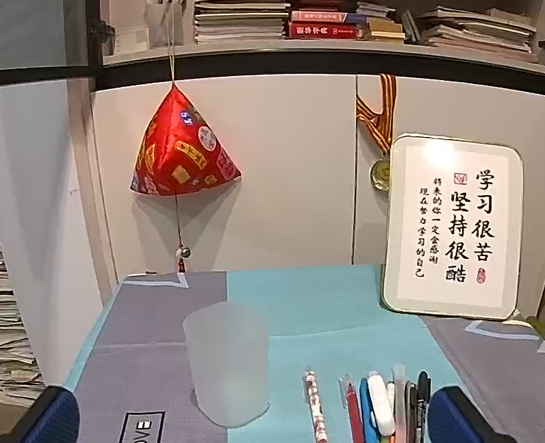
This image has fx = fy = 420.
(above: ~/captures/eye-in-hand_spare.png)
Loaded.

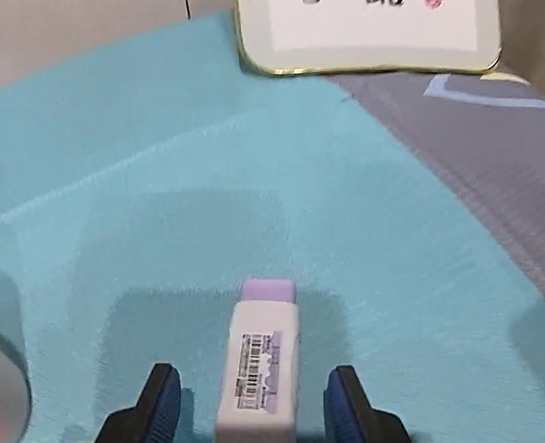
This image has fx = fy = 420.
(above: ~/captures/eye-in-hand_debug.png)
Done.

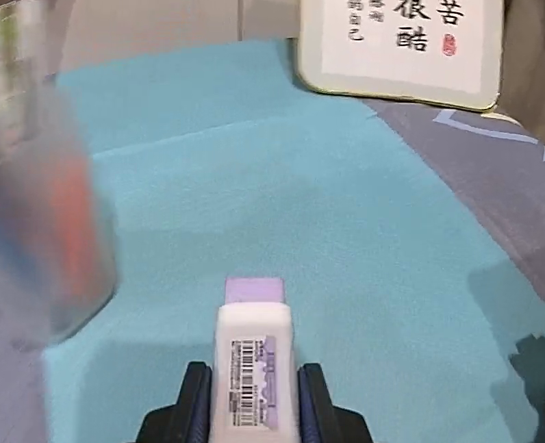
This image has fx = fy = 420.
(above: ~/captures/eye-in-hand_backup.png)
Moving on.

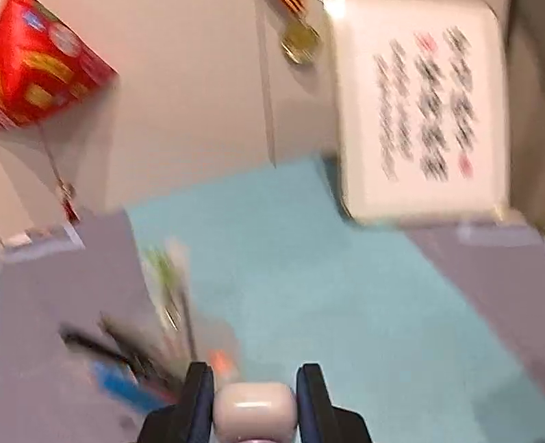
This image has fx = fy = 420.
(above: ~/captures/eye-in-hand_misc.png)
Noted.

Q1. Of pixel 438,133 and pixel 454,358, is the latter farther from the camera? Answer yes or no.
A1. no

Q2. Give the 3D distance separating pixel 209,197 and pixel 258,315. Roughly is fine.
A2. around 18cm

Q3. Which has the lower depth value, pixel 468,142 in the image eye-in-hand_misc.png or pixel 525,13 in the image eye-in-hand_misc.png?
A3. pixel 468,142 in the image eye-in-hand_misc.png

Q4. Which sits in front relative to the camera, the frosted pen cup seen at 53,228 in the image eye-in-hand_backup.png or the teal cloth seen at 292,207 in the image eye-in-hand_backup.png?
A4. the frosted pen cup

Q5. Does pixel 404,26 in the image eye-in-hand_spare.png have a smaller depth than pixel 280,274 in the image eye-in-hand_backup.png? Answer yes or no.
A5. no

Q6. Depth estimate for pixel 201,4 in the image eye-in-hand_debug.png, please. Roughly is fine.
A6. around 53cm

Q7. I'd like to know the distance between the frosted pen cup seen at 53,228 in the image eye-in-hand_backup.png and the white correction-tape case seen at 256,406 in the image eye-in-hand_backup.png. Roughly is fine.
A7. around 10cm

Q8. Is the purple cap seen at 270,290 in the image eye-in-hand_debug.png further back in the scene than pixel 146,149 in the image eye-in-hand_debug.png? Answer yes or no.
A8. no

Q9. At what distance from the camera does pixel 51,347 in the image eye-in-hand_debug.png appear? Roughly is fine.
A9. around 15cm

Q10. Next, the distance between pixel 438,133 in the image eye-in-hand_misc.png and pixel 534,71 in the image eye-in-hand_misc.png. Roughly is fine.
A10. around 63cm

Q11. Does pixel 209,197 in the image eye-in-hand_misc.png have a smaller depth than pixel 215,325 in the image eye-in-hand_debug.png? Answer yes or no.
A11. no

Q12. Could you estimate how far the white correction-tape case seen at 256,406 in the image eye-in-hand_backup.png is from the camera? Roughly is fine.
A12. around 10cm

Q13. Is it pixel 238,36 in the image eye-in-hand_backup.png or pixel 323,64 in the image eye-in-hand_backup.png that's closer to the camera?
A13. pixel 323,64 in the image eye-in-hand_backup.png

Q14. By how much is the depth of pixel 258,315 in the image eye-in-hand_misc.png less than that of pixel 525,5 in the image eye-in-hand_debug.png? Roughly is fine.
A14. 30cm

